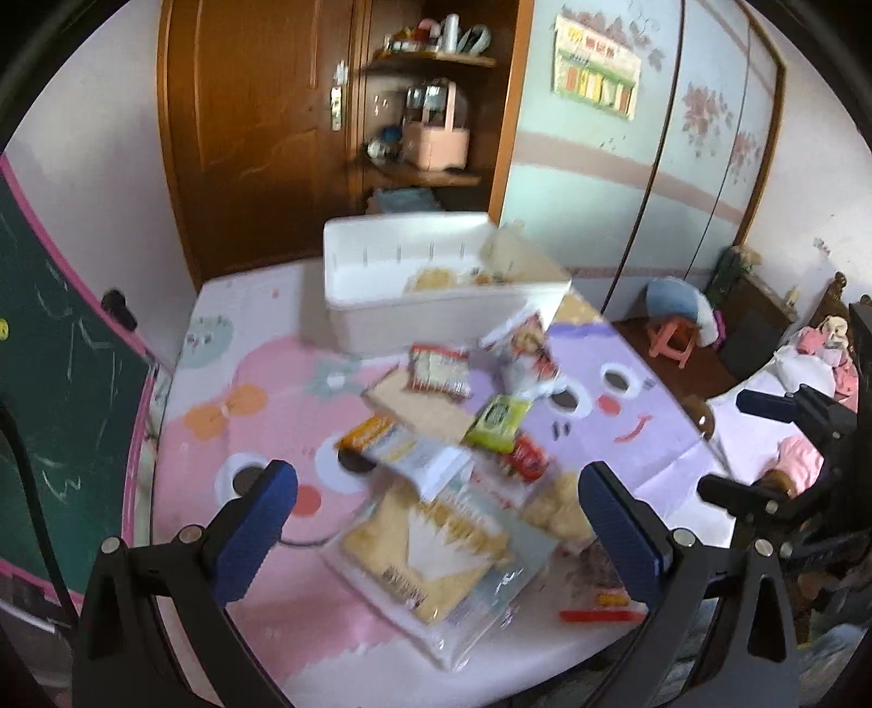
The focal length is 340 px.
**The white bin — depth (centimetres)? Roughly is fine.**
37 cm

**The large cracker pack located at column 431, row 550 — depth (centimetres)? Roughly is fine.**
22 cm

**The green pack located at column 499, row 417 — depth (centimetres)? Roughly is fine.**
33 cm

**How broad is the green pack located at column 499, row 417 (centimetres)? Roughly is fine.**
4 cm

